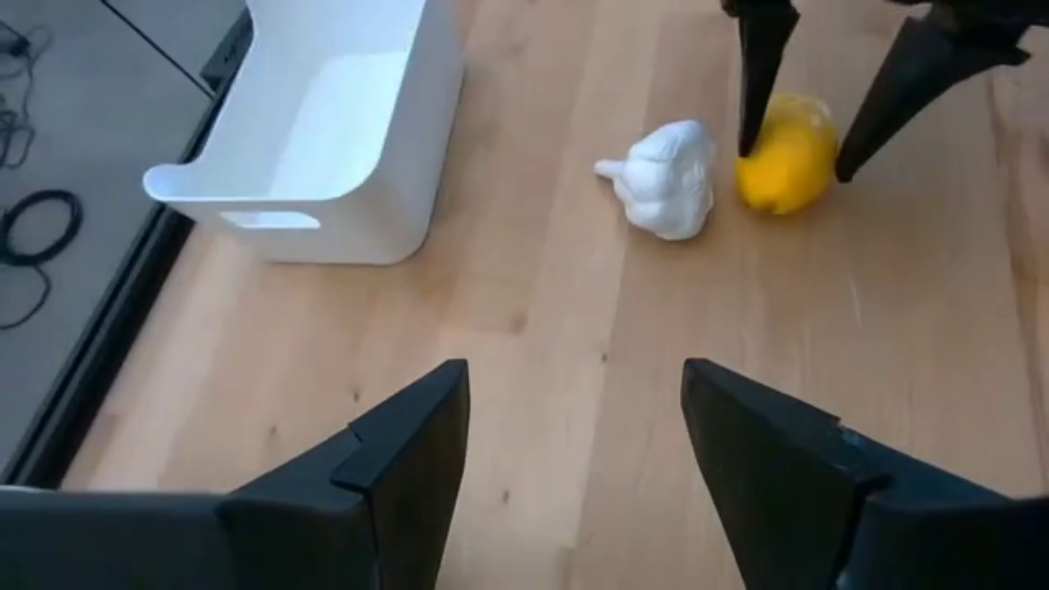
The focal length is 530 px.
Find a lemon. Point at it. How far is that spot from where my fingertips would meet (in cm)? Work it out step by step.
Where the fingertips would meet: pixel (578, 393), depth ≈ 11.0 cm
Lemon: pixel (784, 171), depth ≈ 25.9 cm
Forward = object depth − fingertip depth = 25.9 − 11.0 = 14.9 cm
Right of the fingertips ≈ 11.5 cm
Down from the fingertips ≈ -8.2 cm
Straight-line distance = √(forward² + right² + down²) = √(14.9² + 11.5² + (-8.2)²) = 20.5 cm
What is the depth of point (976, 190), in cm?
27.6
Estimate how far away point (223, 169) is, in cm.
32.7
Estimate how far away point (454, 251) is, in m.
0.322
